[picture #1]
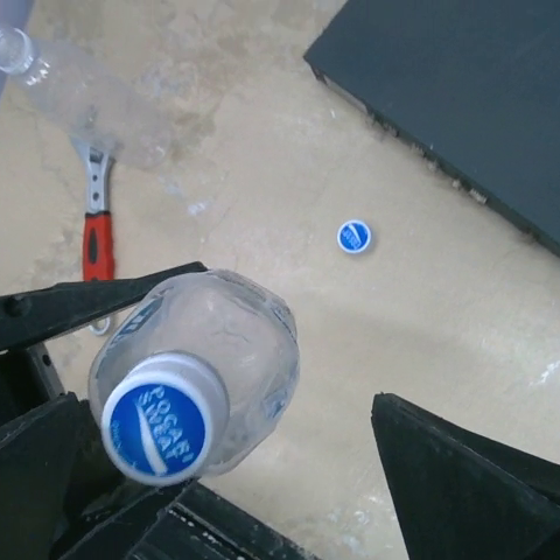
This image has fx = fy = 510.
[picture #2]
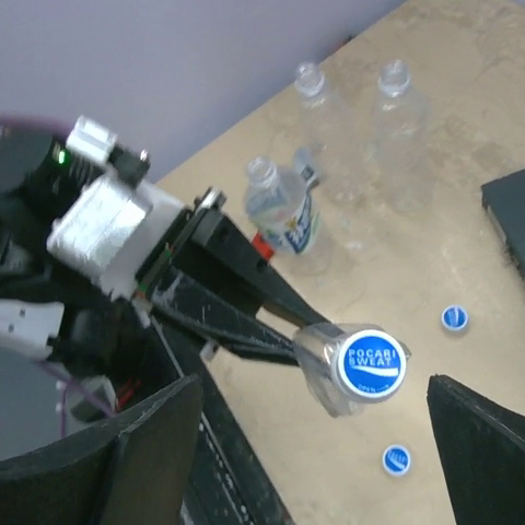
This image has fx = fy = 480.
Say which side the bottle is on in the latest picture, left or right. right
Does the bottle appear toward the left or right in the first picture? left
